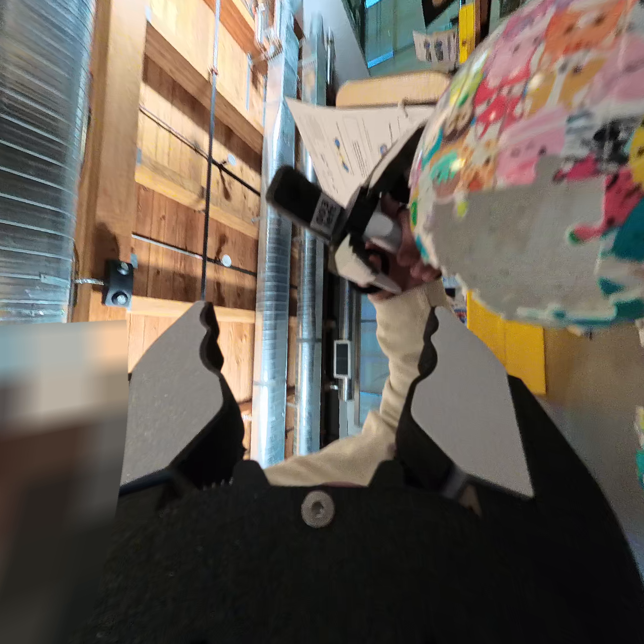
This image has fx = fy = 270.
What's the z-distance of the surface at (242, 183) from the camera in meters? No need to be exact. Number only. Answer: 3.6
Please determine how far apart the surface at (411, 390) and the surface at (183, 34) are. Report lengths in meters. No need to be exact. Number only. Answer: 4.5
So how far away from us is the surface at (63, 261) in this picture in meters? No need to be exact. Number only. Answer: 1.4
How much farther away does the surface at (162, 323) sit than the surface at (155, 492) in meters? No need to be exact. Number only. Answer: 2.7
camera to the surface at (183, 34) distance pls
Report lengths in meters. No need to be exact. Number only. Answer: 2.9
